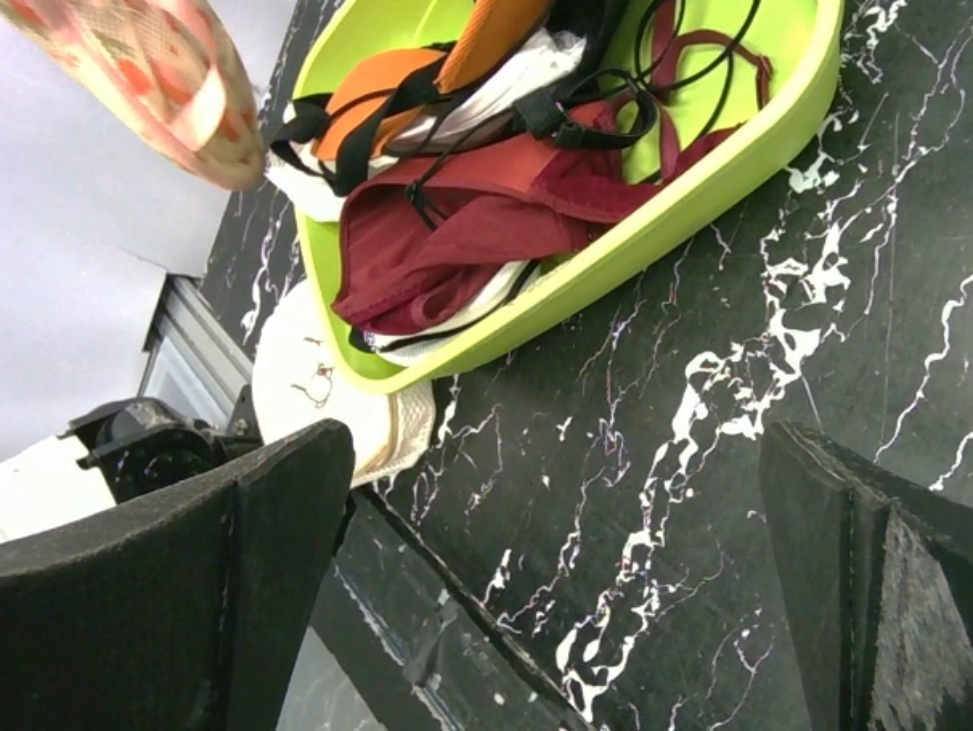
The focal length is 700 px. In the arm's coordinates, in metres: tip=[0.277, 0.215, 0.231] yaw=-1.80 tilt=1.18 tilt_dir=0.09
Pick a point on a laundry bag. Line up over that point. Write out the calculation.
Laundry bag: at (116, 15)
Where the gripper would land: (853, 459)
Offset right in the image ≈ -0.352 m
Offset up in the image ≈ 0.270 m
Image right, in the arm's axes = (cos(yaw), sin(yaw)) = (cos(-1.80), sin(-1.80)) = (-0.227, -0.974)
Image up, in the arm's axes = (-sin(yaw), cos(yaw)) = (0.974, -0.227)
Move = offset right * image right + offset up * image up = -0.352 * (-0.227, -0.974) + 0.270 * (0.974, -0.227) = (0.343, 0.282) m
Goal = tip + move = (0.277, 0.215) + (0.343, 0.282) = (0.620, 0.497) m
Distance to move = sqrt(0.343^2 + 0.282^2) = 0.444 m
Already lined up (within 0.02 m)? 0.444 >= 0.02, so no
